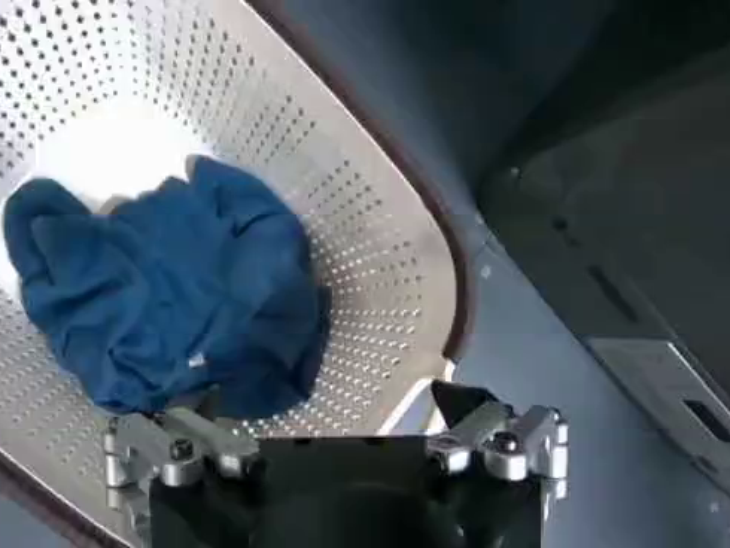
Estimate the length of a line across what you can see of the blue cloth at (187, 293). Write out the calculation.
Real span ≈ 20.6 cm
Endpoints: (28, 315), (314, 276)
Span in pixels = √((314 − 28)² + (315 − 276)²) = 289 px
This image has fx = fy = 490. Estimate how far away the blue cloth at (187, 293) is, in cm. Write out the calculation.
Depth = focal length × real span / span in pixels = 490 × 20.6 / 289 = 34.9 cm
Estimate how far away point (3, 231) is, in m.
0.34
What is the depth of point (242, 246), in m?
0.38
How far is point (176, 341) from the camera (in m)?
0.36
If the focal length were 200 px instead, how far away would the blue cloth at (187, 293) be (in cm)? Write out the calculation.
Depth = focal length × real span / span in pixels = 200 × 20.6 / 289 = 14.3 cm
